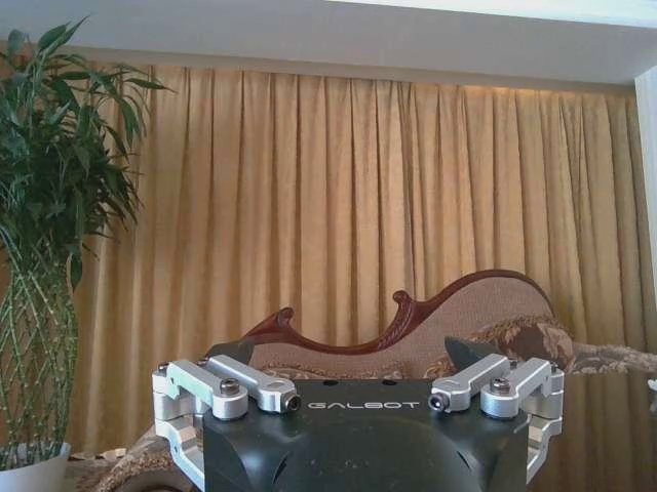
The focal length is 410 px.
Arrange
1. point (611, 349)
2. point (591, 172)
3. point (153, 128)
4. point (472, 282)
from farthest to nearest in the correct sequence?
point (591, 172) > point (153, 128) > point (472, 282) > point (611, 349)

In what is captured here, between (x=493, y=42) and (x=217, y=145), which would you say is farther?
(x=217, y=145)

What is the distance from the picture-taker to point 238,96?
2497mm

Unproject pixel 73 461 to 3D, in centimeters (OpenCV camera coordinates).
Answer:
(-140.3, 115.5, 219.4)

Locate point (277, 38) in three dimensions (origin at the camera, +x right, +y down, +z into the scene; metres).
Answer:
(-0.269, -1.099, 2.076)

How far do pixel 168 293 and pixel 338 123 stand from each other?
146.5 centimetres

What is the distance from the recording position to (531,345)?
1698 millimetres

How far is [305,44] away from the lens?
213.9cm

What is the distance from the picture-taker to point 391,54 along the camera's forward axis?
2.226m

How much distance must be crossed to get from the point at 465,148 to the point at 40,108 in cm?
234.2

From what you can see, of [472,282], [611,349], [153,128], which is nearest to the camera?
[611,349]

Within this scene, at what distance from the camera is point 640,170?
107.22 inches

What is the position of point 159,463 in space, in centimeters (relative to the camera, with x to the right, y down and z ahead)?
(-38.3, 48.0, 90.2)

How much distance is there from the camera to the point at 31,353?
66.03 inches

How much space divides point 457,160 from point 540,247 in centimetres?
80.0

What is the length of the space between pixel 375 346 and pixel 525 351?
0.642 m

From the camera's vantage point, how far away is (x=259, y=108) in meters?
2.509

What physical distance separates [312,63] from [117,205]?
1370 mm

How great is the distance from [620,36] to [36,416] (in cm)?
326.0

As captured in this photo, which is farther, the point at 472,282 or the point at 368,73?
the point at 368,73

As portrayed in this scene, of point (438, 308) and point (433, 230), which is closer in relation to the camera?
point (438, 308)

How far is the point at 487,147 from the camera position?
2.698 m

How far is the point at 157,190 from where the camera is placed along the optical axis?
237.0 centimetres
